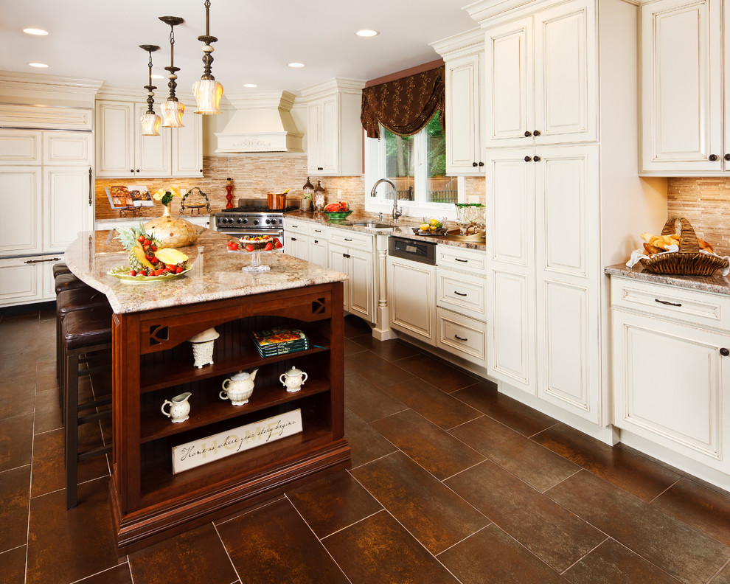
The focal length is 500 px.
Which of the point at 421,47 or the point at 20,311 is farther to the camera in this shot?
the point at 20,311

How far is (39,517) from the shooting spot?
211 centimetres

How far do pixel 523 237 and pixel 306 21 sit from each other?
84.5 inches

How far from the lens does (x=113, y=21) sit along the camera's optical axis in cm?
349

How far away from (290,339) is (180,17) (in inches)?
98.8

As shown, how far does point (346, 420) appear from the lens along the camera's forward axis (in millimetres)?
2967

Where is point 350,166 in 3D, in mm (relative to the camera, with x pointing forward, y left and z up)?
(5613, 162, 1416)

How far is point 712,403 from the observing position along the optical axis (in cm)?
216

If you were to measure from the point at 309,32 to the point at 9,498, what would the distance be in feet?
11.3

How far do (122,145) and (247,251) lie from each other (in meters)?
3.87

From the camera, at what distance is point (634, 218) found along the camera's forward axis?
2674 millimetres

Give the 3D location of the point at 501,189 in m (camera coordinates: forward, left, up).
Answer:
(3.05, -0.83, 0.63)

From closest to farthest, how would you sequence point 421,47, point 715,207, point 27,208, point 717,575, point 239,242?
1. point 717,575
2. point 715,207
3. point 239,242
4. point 421,47
5. point 27,208

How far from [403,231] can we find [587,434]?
7.40 ft

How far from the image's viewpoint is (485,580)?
5.72ft

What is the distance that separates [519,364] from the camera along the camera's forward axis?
305 centimetres

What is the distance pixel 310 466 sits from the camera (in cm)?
237

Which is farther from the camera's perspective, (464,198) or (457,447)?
(464,198)

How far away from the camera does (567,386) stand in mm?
2754

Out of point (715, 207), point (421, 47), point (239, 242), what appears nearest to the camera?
point (715, 207)

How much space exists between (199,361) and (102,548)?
2.59ft

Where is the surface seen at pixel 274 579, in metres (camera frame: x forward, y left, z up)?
(1.77, 0.32, -1.02)
